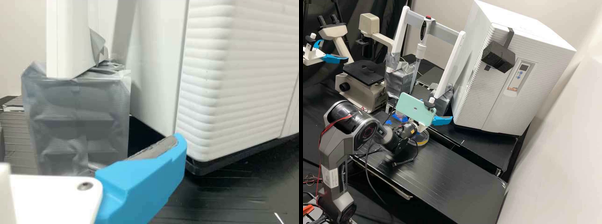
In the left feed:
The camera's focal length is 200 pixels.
| farther target (the surface at (84, 84), the surface at (31, 35)) | surface at (31, 35) |
| depth offset the surface at (262, 164) relative to the tape-wrapped block at (77, 121) (mm) | 62 |
| true distance the surface at (31, 35) to the tape-wrapped block at (77, 121) (mm) | 567 |
| range to the surface at (259, 136) (mm) | 219 |
| the surface at (246, 186) camera depth (mm) | 218 |
| d(the surface at (262, 164), the surface at (62, 53)) (mm) | 254 |
| the surface at (62, 53) camera distance (mm) | 159 |
| the surface at (111, 79) depth (mm) | 182 |
